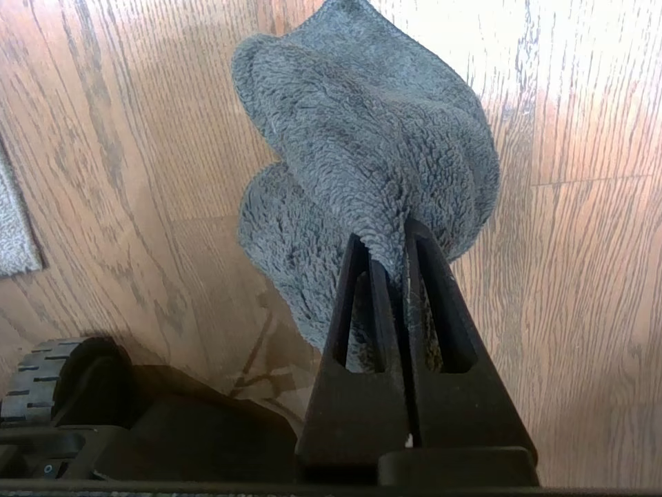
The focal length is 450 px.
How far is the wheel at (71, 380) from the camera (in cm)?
46.9
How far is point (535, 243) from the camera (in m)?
0.490
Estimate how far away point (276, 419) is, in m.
0.553
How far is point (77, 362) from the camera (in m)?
0.462
